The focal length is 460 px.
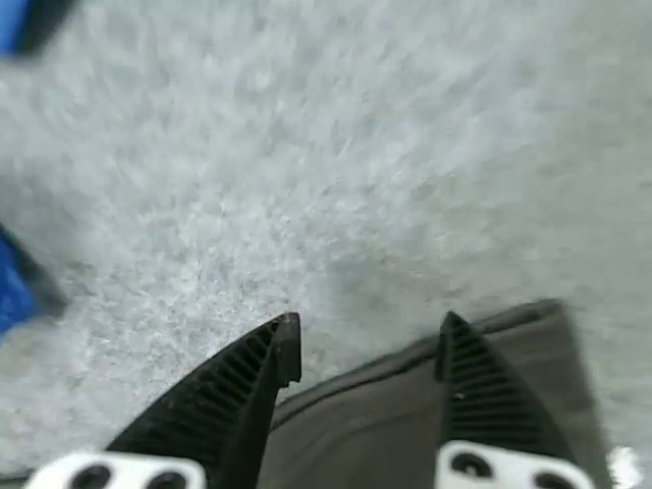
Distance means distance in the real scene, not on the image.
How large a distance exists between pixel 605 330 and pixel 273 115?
130mm

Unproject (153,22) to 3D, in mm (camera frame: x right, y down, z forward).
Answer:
(-42, -57, 122)

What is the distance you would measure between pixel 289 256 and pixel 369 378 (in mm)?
51

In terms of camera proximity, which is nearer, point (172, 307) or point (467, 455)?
point (467, 455)

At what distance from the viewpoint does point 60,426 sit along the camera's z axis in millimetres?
156

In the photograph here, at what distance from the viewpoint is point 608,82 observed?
13.3cm

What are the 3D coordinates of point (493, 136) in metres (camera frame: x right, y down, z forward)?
(0.052, -0.030, 0.135)

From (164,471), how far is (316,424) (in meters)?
0.09

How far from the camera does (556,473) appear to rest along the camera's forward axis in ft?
0.23

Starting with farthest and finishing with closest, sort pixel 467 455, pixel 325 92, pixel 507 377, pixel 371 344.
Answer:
pixel 371 344, pixel 325 92, pixel 507 377, pixel 467 455

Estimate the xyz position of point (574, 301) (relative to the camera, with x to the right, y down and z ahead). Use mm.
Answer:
(85, 20, 152)

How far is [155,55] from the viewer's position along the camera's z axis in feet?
0.41

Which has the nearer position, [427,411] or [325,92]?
[325,92]

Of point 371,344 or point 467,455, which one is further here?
point 371,344

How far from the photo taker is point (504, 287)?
0.15 m

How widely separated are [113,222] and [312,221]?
0.06m

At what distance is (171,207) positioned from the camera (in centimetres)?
13.6

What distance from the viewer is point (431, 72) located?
0.425ft

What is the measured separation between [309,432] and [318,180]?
8.3cm

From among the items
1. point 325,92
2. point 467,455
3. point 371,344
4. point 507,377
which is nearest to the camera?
point 467,455

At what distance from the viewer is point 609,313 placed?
0.506 feet

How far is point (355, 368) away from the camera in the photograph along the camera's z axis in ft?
0.51

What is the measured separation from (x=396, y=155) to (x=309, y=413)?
88 mm
